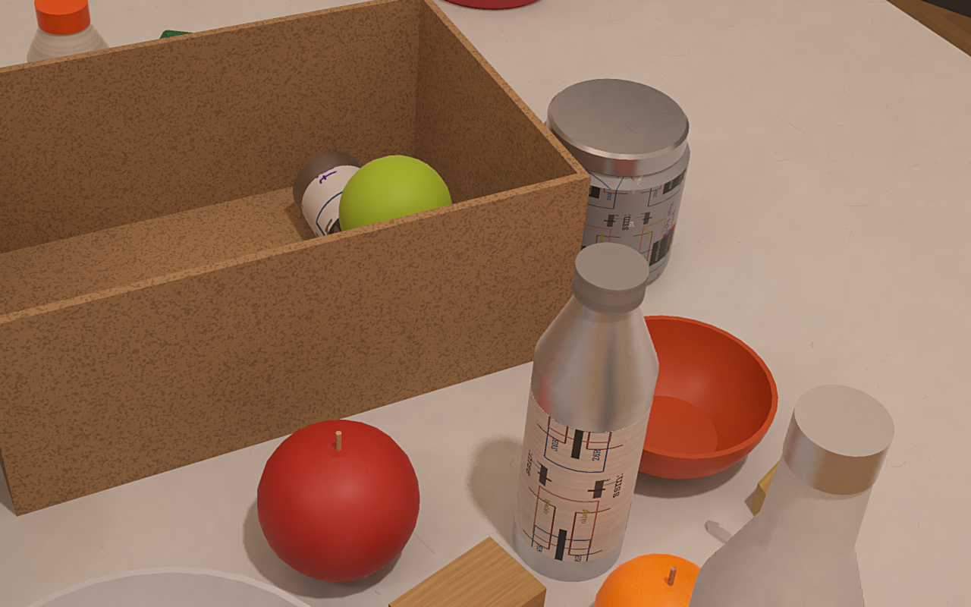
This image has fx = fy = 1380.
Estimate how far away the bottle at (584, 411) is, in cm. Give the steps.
Physical size ≈ 5.2 cm
Endpoints: (528, 400), (647, 424)
Size in pixels = √((647 − 528)² + (424 − 400)²) = 121 px
Distance from the camera = focal length × physical size / size in pixels = 1380 × 5.2 / 121 = 59.3 cm
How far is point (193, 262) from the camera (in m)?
0.80
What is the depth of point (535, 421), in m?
0.60
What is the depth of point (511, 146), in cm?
75.4
